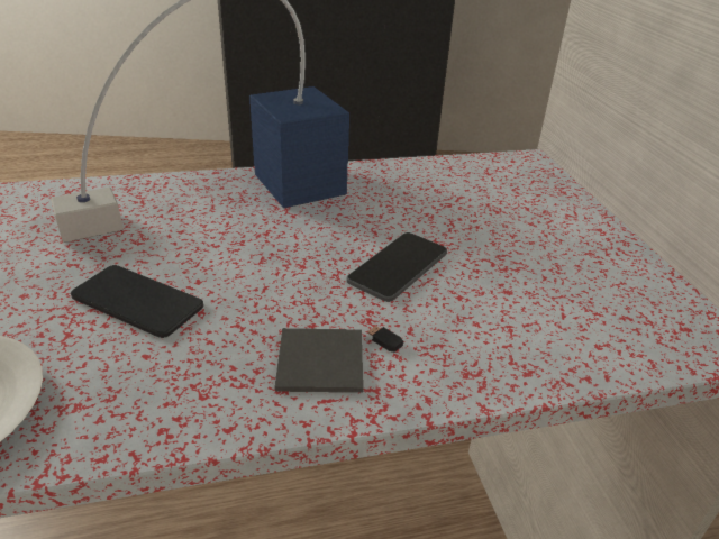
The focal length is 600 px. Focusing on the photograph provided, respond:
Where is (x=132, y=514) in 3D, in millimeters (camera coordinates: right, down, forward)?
(-550, 593, 1459)

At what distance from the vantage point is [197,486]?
5.017 feet

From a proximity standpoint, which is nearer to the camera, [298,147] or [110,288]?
[110,288]

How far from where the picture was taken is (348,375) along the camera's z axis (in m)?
0.616

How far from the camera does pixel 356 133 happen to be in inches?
96.20

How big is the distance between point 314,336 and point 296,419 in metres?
0.112

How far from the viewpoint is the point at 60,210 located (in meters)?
0.786

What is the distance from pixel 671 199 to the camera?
806 millimetres

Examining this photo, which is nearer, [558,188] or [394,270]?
[394,270]

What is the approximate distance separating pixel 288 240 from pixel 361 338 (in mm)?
227

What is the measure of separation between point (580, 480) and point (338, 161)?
72.4 cm

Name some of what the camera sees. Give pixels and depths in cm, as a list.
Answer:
- phone (137, 300): 69.9 cm
- plug (385, 338): 66.0 cm
- tile (320, 361): 63.2 cm

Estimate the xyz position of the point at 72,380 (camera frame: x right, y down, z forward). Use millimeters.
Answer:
(-288, 111, 605)

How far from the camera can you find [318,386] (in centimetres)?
60.2

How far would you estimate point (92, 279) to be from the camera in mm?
729

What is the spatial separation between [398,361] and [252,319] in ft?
0.576

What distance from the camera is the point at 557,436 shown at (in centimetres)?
116.3

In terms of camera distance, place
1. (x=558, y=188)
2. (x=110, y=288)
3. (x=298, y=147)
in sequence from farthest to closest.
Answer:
(x=558, y=188)
(x=298, y=147)
(x=110, y=288)
